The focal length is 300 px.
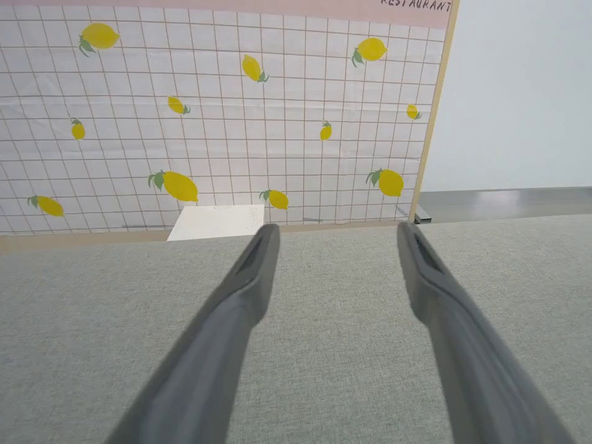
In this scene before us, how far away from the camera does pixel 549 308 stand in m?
0.245

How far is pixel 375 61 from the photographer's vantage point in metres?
0.691

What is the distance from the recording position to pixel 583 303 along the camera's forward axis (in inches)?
9.72

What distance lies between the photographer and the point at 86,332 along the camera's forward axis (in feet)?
0.803

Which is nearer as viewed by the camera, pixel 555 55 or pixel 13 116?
pixel 13 116

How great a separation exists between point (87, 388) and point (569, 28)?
139.0 cm

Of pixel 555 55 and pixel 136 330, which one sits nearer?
pixel 136 330

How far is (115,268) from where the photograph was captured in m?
0.319

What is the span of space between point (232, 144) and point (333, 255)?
1.784 ft

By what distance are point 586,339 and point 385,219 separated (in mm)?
724

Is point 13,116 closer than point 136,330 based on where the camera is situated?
No

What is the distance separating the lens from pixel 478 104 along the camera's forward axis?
932mm

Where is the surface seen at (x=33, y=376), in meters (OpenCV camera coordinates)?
(-0.176, 0.104, 0.214)

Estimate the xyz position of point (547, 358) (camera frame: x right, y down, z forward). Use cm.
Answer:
(18.7, 10.3, 20.3)

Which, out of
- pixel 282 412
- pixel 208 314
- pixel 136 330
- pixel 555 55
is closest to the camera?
pixel 208 314

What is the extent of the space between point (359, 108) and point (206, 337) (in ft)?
2.522

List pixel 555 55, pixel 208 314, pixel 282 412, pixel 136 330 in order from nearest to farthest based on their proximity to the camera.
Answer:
1. pixel 208 314
2. pixel 282 412
3. pixel 136 330
4. pixel 555 55

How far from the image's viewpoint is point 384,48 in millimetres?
676

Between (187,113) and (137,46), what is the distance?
160 mm

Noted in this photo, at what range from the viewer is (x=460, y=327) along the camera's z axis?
0.207 ft

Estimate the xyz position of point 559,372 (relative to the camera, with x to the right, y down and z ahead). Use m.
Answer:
(0.188, 0.109, 0.194)

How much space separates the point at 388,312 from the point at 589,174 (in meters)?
1.496

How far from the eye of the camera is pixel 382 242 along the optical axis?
0.349 m
